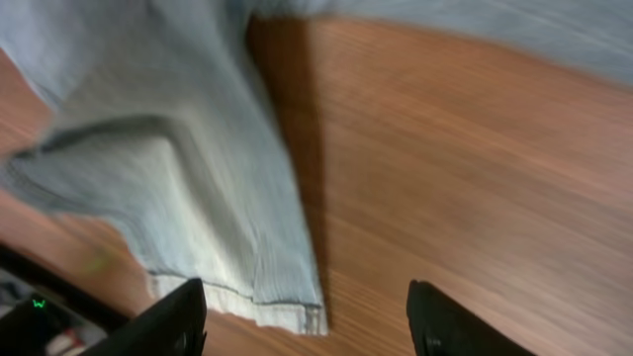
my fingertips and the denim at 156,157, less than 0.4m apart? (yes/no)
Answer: Yes.
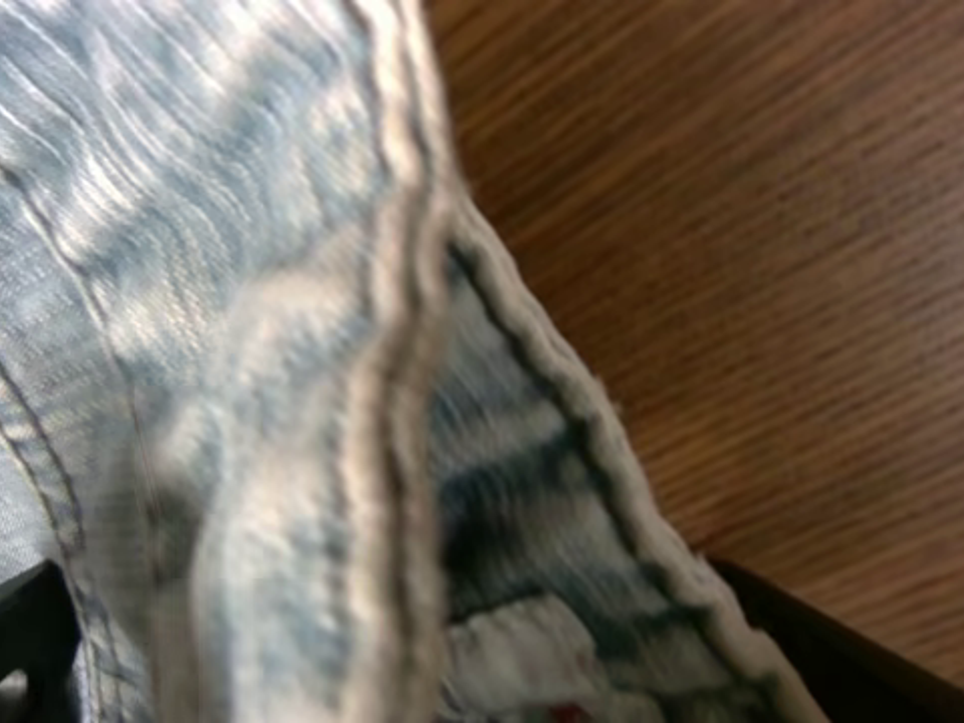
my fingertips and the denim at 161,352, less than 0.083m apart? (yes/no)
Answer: Yes.
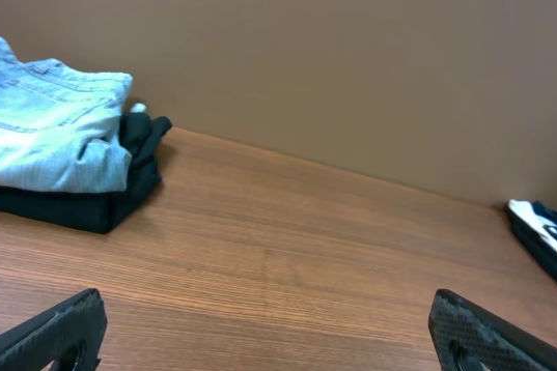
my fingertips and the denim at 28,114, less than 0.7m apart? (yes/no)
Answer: Yes.
